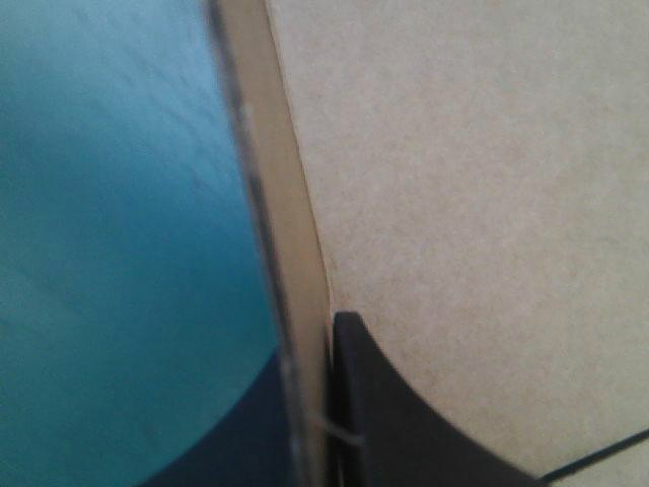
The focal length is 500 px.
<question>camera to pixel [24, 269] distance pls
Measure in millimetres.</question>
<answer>234 millimetres</answer>
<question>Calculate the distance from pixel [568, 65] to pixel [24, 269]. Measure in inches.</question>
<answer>10.3 inches</answer>
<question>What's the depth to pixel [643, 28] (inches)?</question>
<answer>8.7 inches</answer>
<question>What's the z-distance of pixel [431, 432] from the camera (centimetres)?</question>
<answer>7.0 centimetres</answer>
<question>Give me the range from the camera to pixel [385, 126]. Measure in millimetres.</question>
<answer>226 millimetres</answer>
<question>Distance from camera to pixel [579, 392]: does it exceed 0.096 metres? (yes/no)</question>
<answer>yes</answer>
